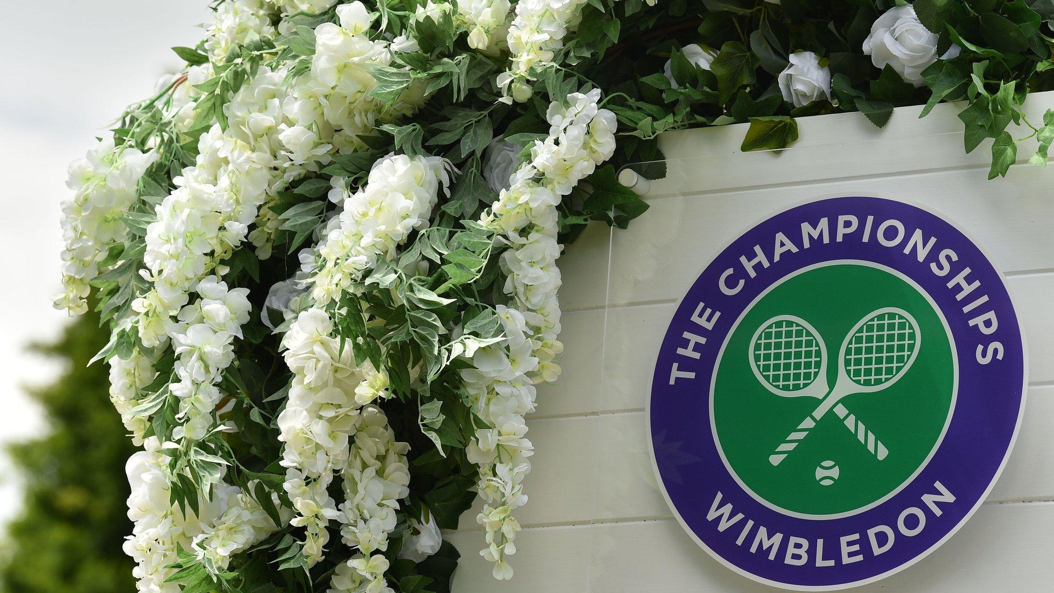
### Depth of the flower garland at x=529, y=308 from the viewer?
2.26 m.

### How far away does the circular sign at x=838, y=394 sit from the point where this was shot?
2.16 m.

### What is the Euclidean distance between the flower garland at x=529, y=308 and the circular sign at x=838, y=394?
0.47 m.

### Could you work out the distance between the spot at pixel x=997, y=415 and the spot at pixel x=329, y=120?
1.10 m.

### Find the real distance, not the image one, between the spot at pixel x=651, y=141 and the spot at pixel x=681, y=352.
0.34 m.

### What's the depth to the spot at pixel x=651, y=141?
2.37 m.

### Where along the depth axis is the spot at pixel x=681, y=352, counting from the camera?
2.28 m.

